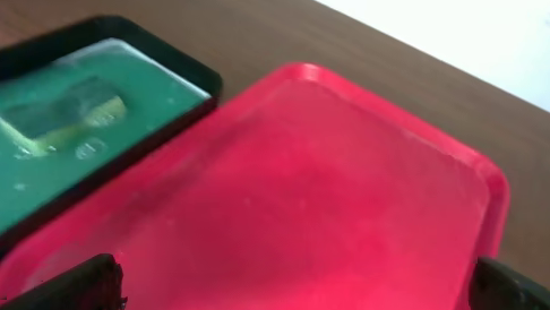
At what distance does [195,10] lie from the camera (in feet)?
1.852

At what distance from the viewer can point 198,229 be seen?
0.314 m

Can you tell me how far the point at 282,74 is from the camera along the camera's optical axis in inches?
18.42

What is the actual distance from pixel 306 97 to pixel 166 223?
0.772 feet

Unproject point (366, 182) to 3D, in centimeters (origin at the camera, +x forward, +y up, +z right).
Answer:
(38.1, -2.9, 9.6)

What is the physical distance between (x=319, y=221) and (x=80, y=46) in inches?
13.34

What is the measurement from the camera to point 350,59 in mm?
548

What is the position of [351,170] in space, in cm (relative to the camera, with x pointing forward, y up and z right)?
(39.0, -1.6, 8.2)

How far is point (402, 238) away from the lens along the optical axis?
34.2 centimetres

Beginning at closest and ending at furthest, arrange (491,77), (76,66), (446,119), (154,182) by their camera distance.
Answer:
(154,182), (76,66), (446,119), (491,77)

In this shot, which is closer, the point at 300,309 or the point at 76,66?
the point at 300,309

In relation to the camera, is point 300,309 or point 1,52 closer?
point 300,309

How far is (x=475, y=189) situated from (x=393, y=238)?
13.5 centimetres

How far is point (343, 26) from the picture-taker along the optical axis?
0.617 metres

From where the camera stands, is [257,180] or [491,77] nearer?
[257,180]

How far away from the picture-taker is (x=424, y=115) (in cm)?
48.4

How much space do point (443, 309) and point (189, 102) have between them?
31.6 centimetres

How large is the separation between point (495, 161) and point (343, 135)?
0.652 feet

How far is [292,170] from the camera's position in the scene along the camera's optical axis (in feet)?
1.234

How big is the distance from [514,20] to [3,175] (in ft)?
2.103

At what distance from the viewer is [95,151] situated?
343 millimetres

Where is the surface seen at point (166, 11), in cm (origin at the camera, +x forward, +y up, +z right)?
(54.9, 21.5, -16.1)

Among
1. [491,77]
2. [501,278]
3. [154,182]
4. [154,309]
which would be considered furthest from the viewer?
[491,77]
